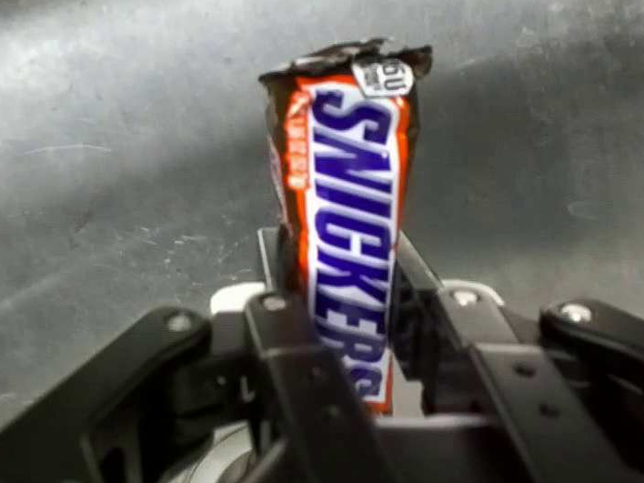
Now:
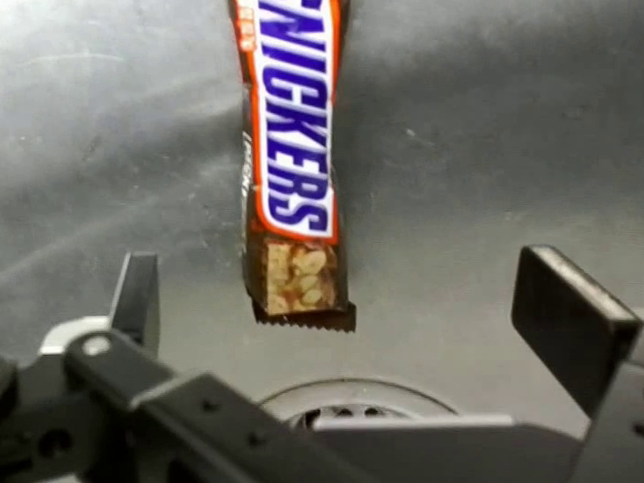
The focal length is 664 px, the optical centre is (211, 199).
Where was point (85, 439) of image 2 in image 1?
on the gripper
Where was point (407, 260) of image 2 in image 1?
hidden
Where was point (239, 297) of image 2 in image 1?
hidden
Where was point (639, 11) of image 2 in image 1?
[521, 120]
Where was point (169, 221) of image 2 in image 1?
[148, 281]
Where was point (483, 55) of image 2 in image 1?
hidden
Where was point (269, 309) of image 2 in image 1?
hidden
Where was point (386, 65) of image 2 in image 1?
hidden
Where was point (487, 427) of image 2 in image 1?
on the gripper
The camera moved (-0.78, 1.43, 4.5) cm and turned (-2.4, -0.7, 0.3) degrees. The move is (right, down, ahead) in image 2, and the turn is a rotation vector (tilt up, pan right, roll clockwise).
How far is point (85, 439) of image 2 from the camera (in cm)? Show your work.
Match in image 1: it moves with the camera, so can't triangulate
Estimated depth ≈ 10.7 cm
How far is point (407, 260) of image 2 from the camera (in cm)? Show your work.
Match in image 1: hidden, so can't triangulate
Estimated depth ≈ 21.6 cm
